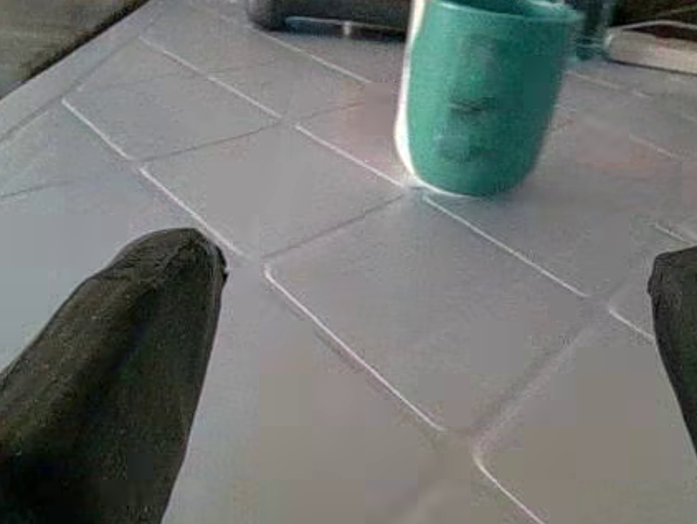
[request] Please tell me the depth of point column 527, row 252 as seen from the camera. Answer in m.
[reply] Roughly 0.308 meters.
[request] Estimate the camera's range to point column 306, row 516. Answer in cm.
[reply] Estimated at 17.5 centimeters.
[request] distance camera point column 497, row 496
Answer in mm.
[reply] Looks like 188 millimeters.
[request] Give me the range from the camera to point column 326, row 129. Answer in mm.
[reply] About 406 millimeters from the camera.
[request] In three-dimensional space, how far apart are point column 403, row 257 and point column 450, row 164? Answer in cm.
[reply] Roughly 6.7 centimeters.
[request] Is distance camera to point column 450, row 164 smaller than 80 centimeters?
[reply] yes
